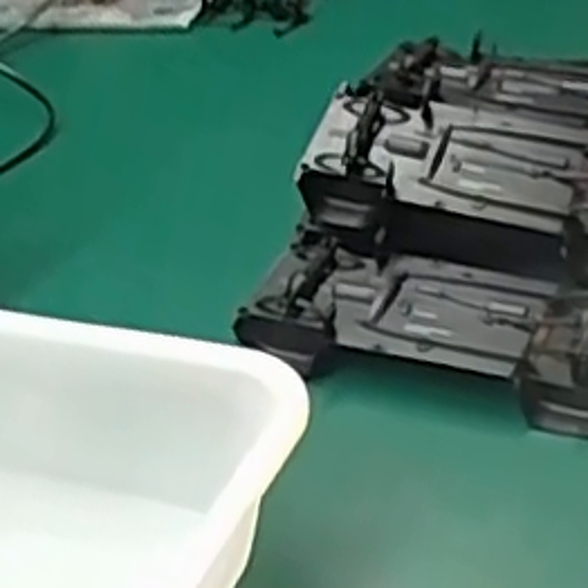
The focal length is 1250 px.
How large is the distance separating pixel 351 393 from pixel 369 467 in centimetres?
4.5

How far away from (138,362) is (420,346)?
0.12 metres

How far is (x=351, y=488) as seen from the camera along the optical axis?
468 millimetres

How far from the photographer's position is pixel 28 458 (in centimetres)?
49.7

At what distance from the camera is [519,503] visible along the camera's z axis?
461mm

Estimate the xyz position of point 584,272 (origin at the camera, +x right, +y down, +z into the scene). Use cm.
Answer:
(13.1, -0.9, 55.4)

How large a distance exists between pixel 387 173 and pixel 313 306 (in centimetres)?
8.0

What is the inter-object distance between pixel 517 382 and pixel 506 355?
1.2cm

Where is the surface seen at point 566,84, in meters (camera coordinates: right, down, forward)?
(0.145, -0.112, 0.652)

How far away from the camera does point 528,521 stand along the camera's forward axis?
0.46 meters

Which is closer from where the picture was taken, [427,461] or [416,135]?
[427,461]

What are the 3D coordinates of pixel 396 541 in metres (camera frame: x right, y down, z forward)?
(0.037, 0.088, 0.449)

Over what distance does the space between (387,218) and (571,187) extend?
8.6cm

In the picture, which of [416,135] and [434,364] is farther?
[416,135]

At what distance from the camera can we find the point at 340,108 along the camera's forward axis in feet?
2.01

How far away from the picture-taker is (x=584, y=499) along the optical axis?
46.3cm

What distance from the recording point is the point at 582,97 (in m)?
0.64

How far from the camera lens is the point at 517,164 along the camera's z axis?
57.7 cm

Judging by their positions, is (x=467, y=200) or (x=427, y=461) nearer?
(x=427, y=461)

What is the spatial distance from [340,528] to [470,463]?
0.06 m

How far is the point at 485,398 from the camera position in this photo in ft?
1.64
